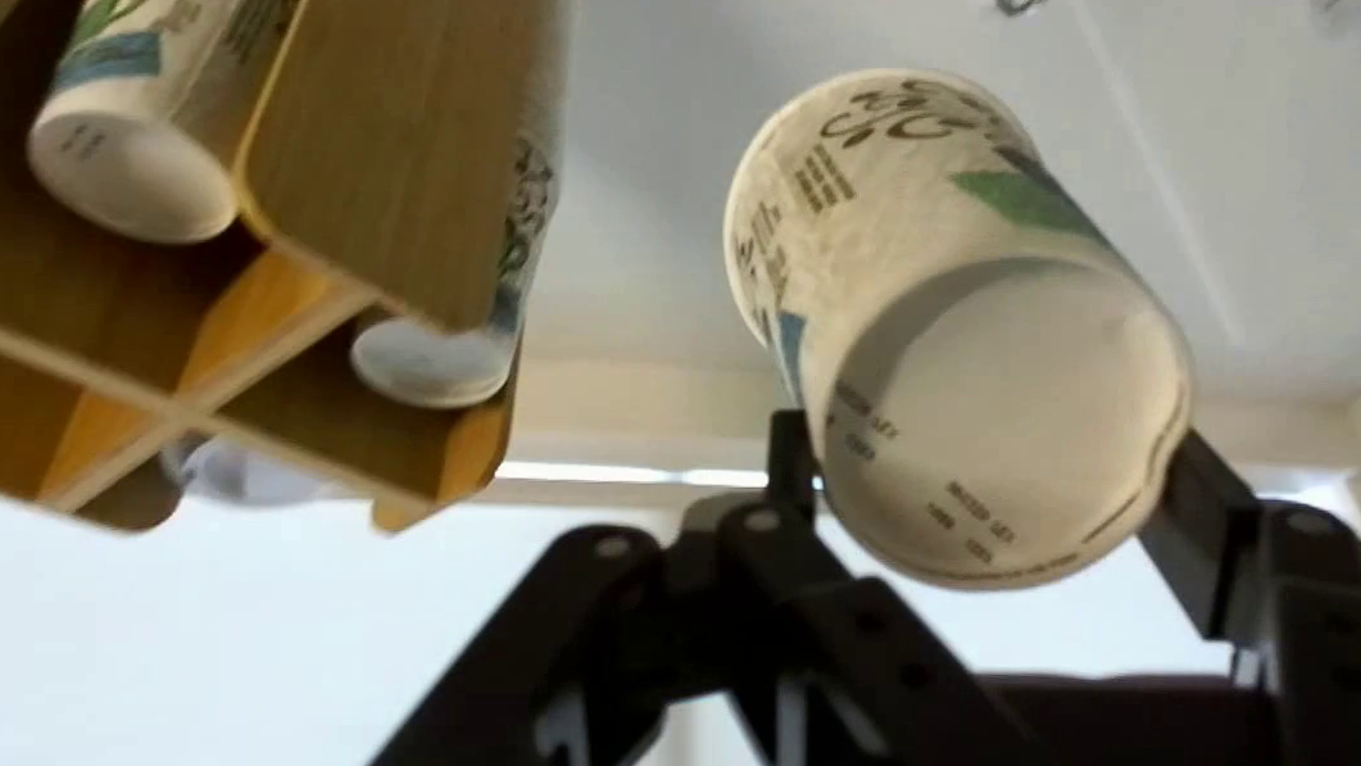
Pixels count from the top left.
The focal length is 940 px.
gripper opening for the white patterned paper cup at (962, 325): 5.5 centimeters
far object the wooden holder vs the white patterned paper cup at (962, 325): the wooden holder
